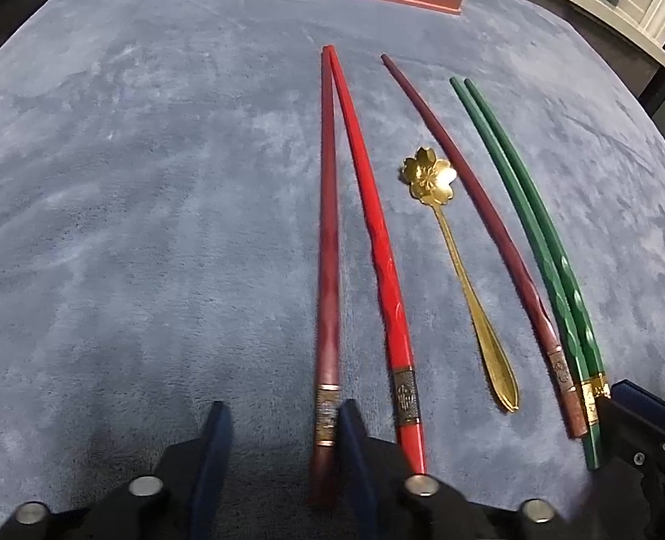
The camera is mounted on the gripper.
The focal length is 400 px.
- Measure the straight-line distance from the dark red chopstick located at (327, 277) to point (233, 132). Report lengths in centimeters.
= 8.4
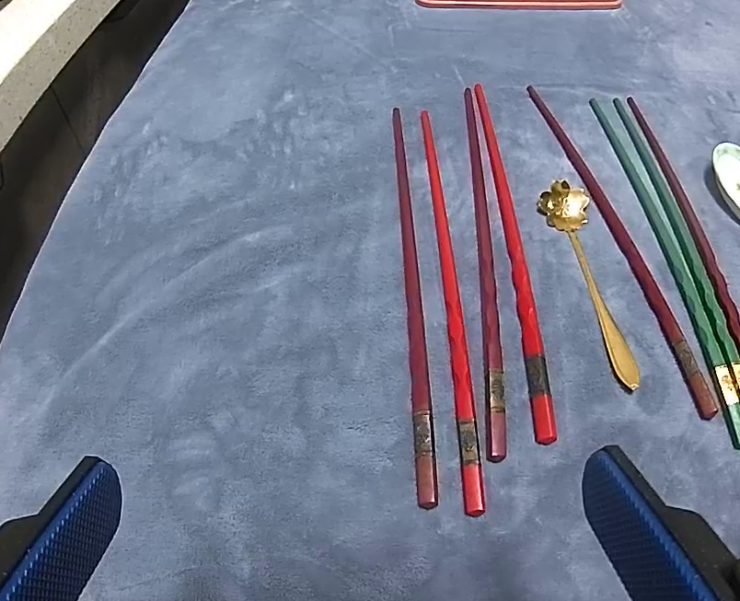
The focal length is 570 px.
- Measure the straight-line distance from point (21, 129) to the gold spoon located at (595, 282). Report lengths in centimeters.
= 40.7
